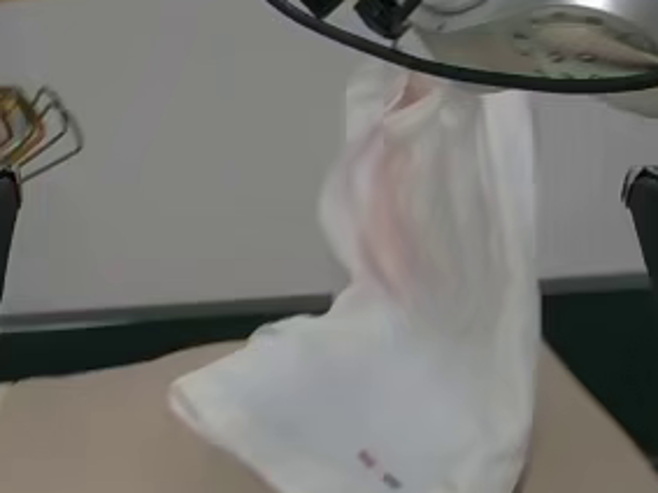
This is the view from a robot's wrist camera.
| the shorts at pixel (422, 284) observed depth | 26.1 in |
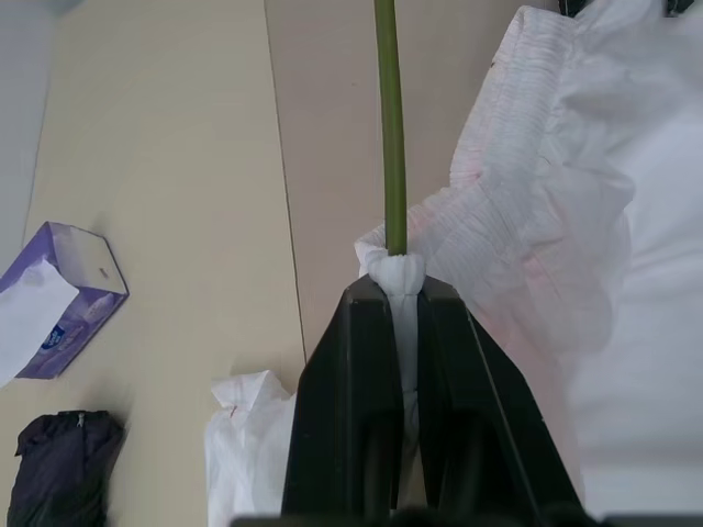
| pixel (65, 323) observed depth | 16.0 in |
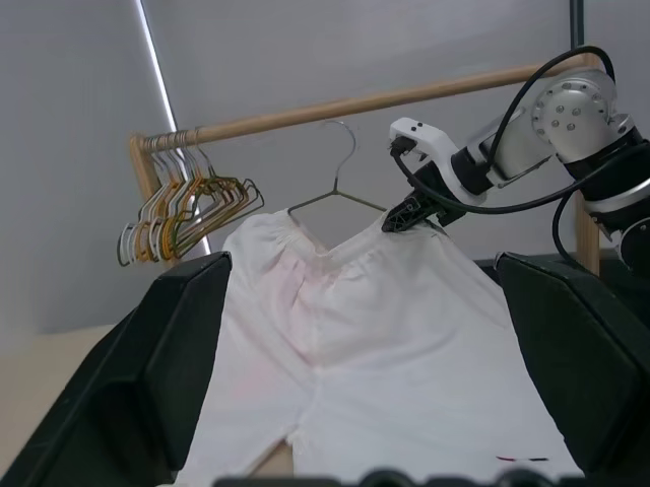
| the shorts at pixel (377, 335) observed depth | 18.2 in |
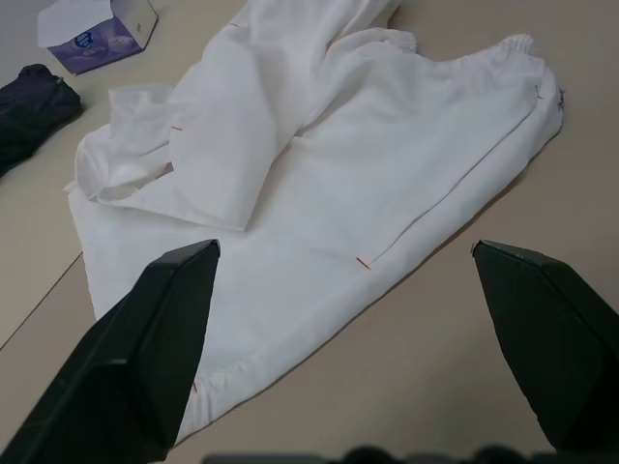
| the shorts at pixel (319, 173) observed depth | 9.9 in |
